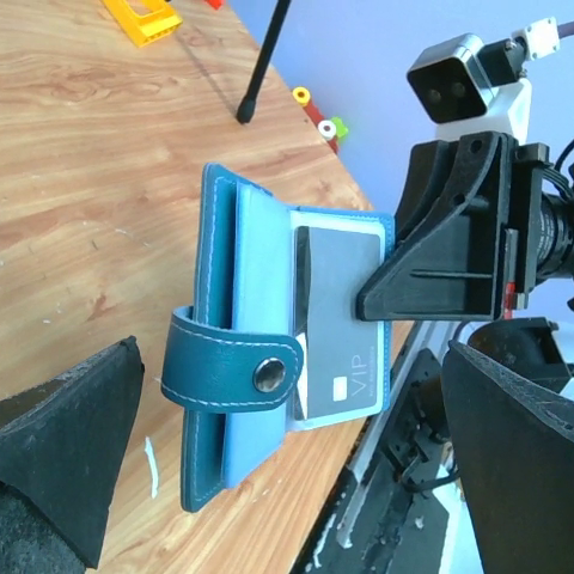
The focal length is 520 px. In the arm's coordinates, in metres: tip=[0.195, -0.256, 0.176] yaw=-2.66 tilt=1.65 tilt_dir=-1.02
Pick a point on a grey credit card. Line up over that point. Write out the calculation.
Grey credit card: at (339, 256)
Spot straight below the gripper: (45, 517)
Gap right in the picture ≈ 0.043 m
Gap up in the picture ≈ 0.088 m
Picture right, in the arm's axes = (cos(yaw), sin(yaw)) = (cos(-2.66), sin(-2.66)) = (-0.886, -0.463)
Picture up, in the arm's axes = (-sin(yaw), cos(yaw)) = (0.463, -0.886)
Move = gap right × picture right + gap up × picture up = 0.043 × (-0.886, -0.463) + 0.088 × (0.463, -0.886) = (0.003, -0.098) m
Goal = tip + move = (0.195, -0.256) + (0.003, -0.098) = (0.198, -0.354) m
Distance to move = √(0.003² + (-0.098)²) = 0.098 m
Lined up to begin with (within 0.02 m)? 0.098 ≥ 0.02, so no
